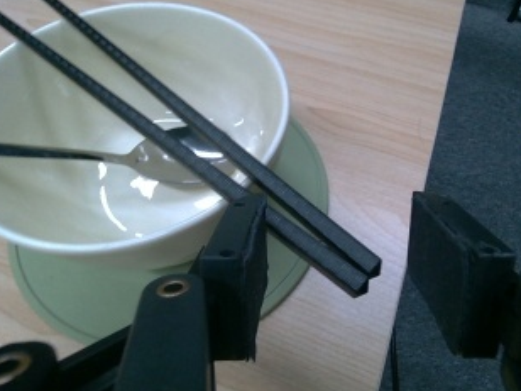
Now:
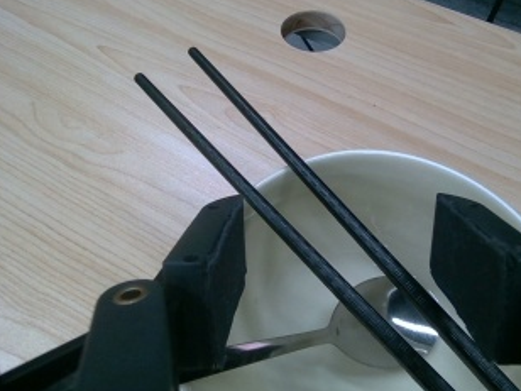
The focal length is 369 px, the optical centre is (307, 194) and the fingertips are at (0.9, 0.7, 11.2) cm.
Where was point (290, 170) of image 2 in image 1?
[64, 20]
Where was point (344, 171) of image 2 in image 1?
[123, 26]
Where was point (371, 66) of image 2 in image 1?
out of view
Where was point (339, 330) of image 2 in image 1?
[139, 159]
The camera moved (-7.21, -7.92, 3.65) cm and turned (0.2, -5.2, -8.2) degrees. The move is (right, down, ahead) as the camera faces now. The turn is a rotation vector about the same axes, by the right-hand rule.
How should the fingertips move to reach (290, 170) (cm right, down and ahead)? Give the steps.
Same point in image 1: (64, 20)
Lens distortion: small
Corrected for the turn = (64, 20) rotated by (-0.2, 5.2, 8.2) degrees = (135, 1)
Disparity in y = 1 - 170 = -169 px
Pixels from centre = 1 - 194 = -193 px
Depth = (focal length * move down - pixels from centre * move ahead) / disparity = (369 * (-7.92) - (-193) * 3.65) / (-169) = (-2922.48 - (-704.45)) / (-169) = -2218.03 / (-169) = 13.1 cm
Right of the camera = (x - centre x) * depth / focal length = (290 - 307) * 13.1 / 369 = -0.6 cm
Down from the camera = (y - centre y) * depth / focal length = (170 - 194) * 13.1 / 369 = -0.9 cm
From the fingertips = (right, down, depth) - fingertips = (-0.6, -0.9, 13.1) - (0.9, 0.7, 11.2) = (-1.5, -1.6, 1.9) cm
Would the fingertips close on that exact spot? no
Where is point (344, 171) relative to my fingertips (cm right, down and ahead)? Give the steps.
Same point in image 1: (123, 26)
Lens distortion: small
Corrected for the turn = (123, 26) rotated by (-0.2, 5.2, 8.2) degrees = (188, 12)
Disparity in y = 12 - 171 = -159 px
Pixels from centre = 12 - 194 = -182 px
Depth = (focal length * move down - pixels from centre * move ahead) / disparity = (369 * (-7.92) - (-182) * 3.65) / (-159) = (-2922.48 - (-664.3)) / (-159) = -2258.18 / (-159) = 14.2 cm
Right of the camera = (x - centre x) * depth / focal length = (344 - 307) * 14.2 / 369 = 1.4 cm
Down from the camera = (y - centre y) * depth / focal length = (171 - 194) * 14.2 / 369 = -0.9 cm
From the fingertips = (right, down, depth) - fingertips = (1.4, -0.9, 14.2) - (0.9, 0.7, 11.2) = (0.5, -1.6, 3.0) cm
Would the fingertips close on that exact spot? no
